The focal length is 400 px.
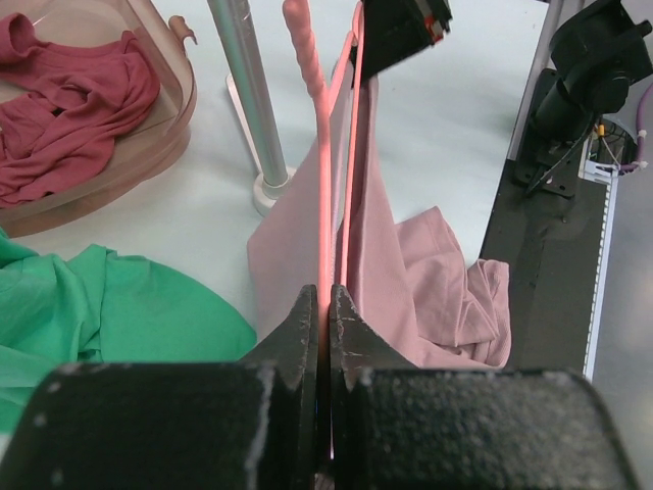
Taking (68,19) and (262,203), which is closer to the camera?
(262,203)

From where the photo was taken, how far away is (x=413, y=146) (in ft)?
1.60

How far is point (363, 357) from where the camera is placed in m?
0.08

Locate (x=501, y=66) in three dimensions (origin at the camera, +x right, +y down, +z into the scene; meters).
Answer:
(0.239, -0.252, 0.551)

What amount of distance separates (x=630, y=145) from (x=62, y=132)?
67.6 cm

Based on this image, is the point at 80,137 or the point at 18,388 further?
the point at 80,137

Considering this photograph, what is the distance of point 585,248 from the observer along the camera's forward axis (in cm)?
42.7

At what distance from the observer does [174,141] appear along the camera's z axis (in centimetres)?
38.2

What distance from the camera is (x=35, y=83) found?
0.49m

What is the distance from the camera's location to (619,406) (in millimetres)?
361

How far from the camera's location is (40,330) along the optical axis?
31.6 cm

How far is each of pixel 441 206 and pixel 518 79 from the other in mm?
244

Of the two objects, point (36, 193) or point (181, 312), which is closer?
point (181, 312)

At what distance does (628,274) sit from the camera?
416 mm

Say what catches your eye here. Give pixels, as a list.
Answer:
- hanger (324, 195)

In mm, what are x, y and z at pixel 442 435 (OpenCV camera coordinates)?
(9, 14, 31)

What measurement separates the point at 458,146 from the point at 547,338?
24.3cm

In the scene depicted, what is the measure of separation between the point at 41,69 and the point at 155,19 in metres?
0.20
